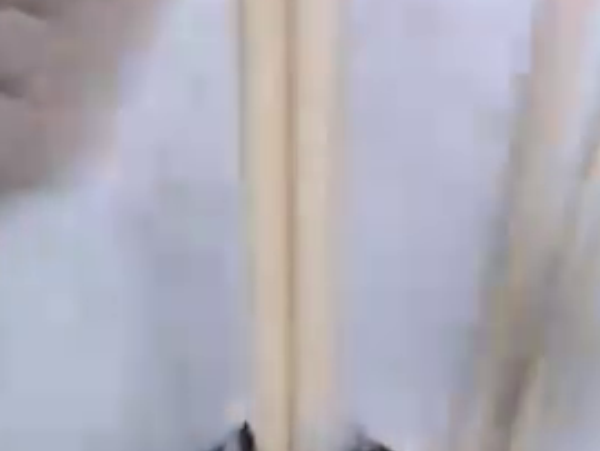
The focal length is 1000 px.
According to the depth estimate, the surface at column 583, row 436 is 193 mm from the camera.
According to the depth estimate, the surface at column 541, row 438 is 196 mm from the camera.
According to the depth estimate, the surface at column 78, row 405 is 226 mm from the camera.
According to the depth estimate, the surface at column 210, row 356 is 217 mm from the camera.
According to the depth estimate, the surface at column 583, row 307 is 194 mm from the camera.
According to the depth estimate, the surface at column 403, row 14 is 205 mm from the camera.
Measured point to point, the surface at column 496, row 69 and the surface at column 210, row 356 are 85 mm apart.
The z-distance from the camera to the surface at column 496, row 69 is 199 mm.
